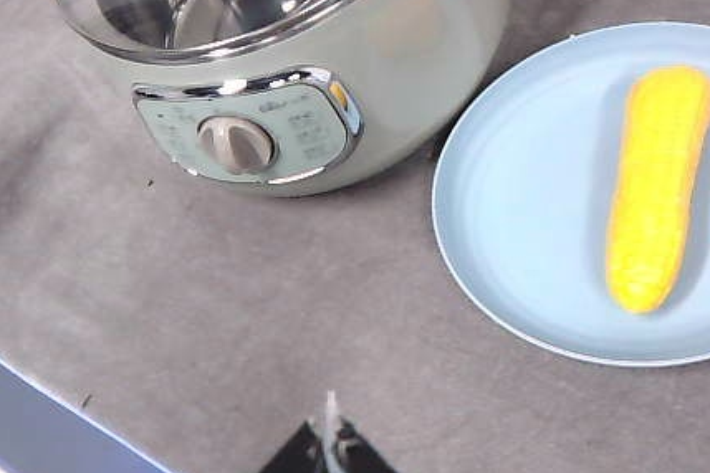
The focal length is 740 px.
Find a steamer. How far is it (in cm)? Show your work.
Location: (414, 48)
Opposite edges: (93, 47), (495, 47)
Size in pixels = 495 - 93 = 402 px
Actual size ~ 21.6 cm
Distance from the camera = focal length * actual size / size in pixels = 740 * 21.6 / 402 = 39.8 cm
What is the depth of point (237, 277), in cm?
45.0
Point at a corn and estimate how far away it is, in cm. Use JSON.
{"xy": [662, 181], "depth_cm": 35.1}
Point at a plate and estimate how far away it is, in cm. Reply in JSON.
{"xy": [513, 215], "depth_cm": 40.6}
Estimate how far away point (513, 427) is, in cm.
35.7
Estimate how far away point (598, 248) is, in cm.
38.2
